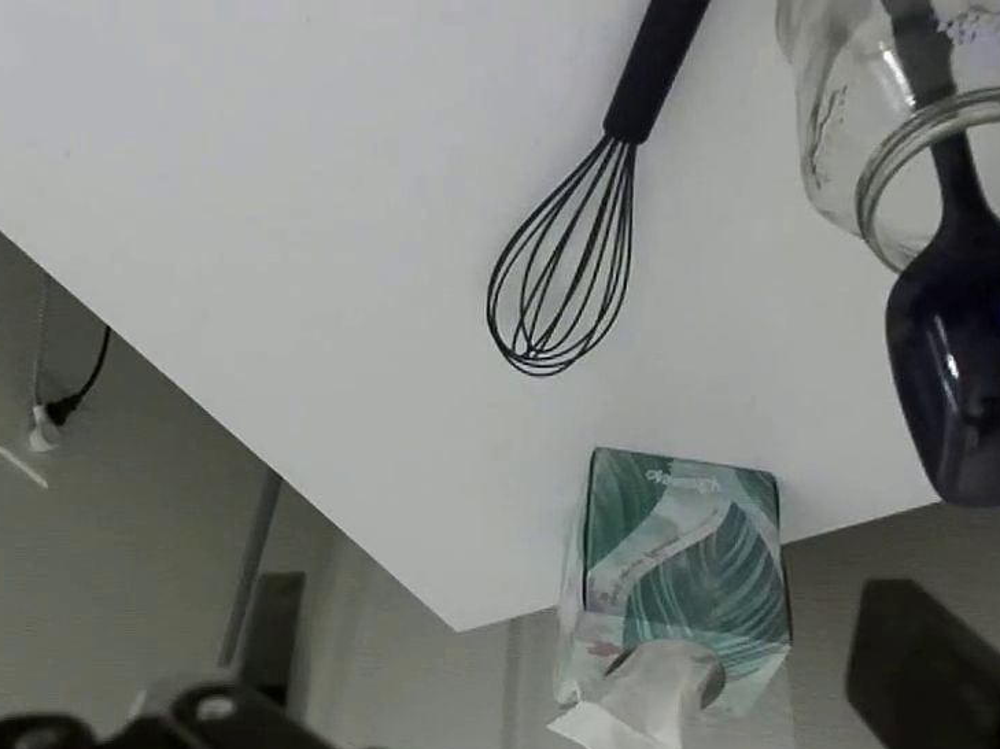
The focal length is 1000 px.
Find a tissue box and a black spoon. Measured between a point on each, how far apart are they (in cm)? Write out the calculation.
Tissue box: at (676, 546), depth ≈ 58.6 cm
Black spoon: at (986, 303), depth ≈ 28.7 cm
Offset across the image ≈ 8.4 cm
Depth offset = 58.6 - 28.7 = 29.9 cm
Distance = sqrt(offset across the image^2 + depth offset^2) = sqrt(8.4^2 + 29.9^2) = 31.1 cm
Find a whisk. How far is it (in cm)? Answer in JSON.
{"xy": [560, 276], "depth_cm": 55.9}
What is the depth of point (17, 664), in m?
0.999
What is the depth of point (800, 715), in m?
0.810
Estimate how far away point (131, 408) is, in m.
1.161
